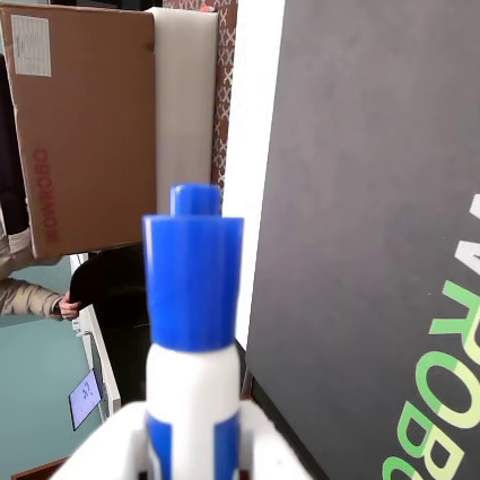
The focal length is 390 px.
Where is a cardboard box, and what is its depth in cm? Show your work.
Pixel: (80, 62)
Opposite edges: (73, 7), (111, 245)
Apparent size = √((111 - 73)² + (245 - 7)²) = 241 px
Actual size ≈ 36.3 cm
Depth = focal length · actual size / apparent size = 390 · 36.3 / 241 = 58.7 cm
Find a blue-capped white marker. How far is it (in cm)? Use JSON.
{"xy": [193, 245], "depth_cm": 7.9}
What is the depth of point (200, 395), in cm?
8.1
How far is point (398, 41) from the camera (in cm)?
20.7
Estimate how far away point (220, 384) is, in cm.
8.3
